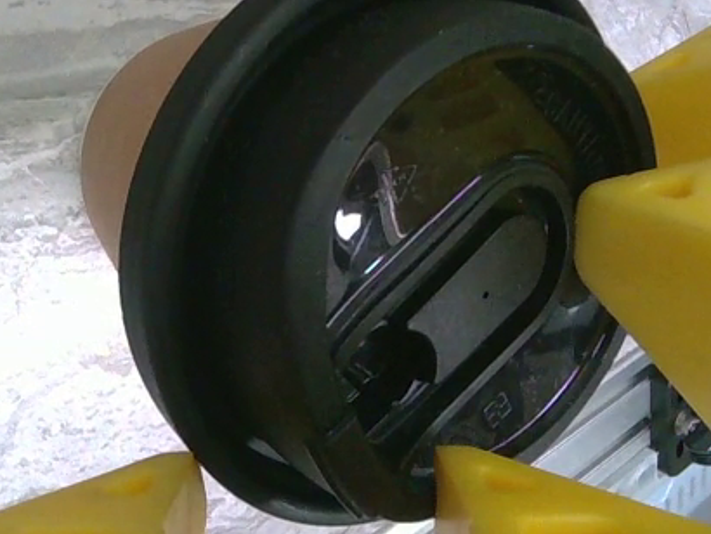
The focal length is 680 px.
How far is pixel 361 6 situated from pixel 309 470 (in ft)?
0.188

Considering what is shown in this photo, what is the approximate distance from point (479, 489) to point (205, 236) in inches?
1.68

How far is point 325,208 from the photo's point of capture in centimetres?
7.2

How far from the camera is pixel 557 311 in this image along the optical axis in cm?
10.4

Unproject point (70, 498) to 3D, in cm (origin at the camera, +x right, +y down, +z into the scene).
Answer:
(-3.2, 2.6, 7.5)

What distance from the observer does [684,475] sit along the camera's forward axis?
0.393 m

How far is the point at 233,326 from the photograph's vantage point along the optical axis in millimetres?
79

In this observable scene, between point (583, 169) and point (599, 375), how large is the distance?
3.6cm

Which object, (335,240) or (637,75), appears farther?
(637,75)

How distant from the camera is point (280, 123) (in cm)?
7.6

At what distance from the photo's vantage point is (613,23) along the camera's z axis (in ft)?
0.827

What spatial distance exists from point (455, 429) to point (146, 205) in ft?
0.168

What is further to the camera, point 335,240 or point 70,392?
point 70,392

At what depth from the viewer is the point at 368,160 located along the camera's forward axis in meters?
0.078

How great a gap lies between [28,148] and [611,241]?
0.124 metres

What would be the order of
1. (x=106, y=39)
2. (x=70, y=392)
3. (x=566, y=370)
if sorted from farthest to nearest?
1. (x=70, y=392)
2. (x=106, y=39)
3. (x=566, y=370)

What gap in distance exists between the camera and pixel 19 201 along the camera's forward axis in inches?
5.93

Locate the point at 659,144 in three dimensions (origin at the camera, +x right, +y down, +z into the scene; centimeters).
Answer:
(5.4, -2.2, 12.4)

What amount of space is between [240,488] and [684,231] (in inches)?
2.49

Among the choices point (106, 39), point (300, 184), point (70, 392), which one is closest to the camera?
point (300, 184)

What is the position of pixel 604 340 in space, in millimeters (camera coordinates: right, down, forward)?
(40, 12, 113)

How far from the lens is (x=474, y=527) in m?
0.071

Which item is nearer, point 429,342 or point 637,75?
point 429,342
